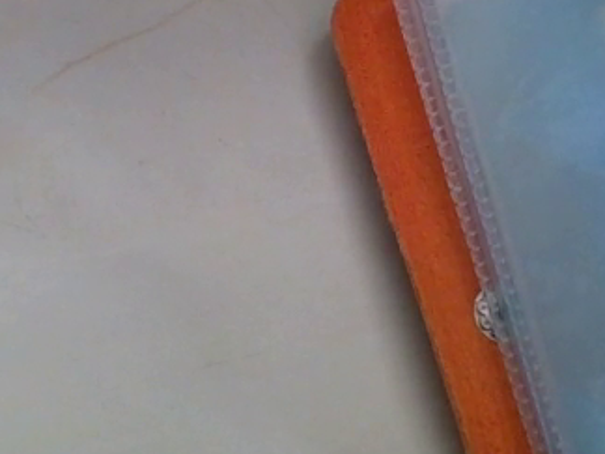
camera to the spot at <546, 301> distance pls
I need it in centimeters. Answer: ~10.6cm.
Range to the spot at <38, 71>, in centimeters? Answer: ~10.1cm.
Estimate the distance that separates the spot at <8, 395> and the spot at <342, 47>. I need it in centimeters. Answer: ~6.8cm.
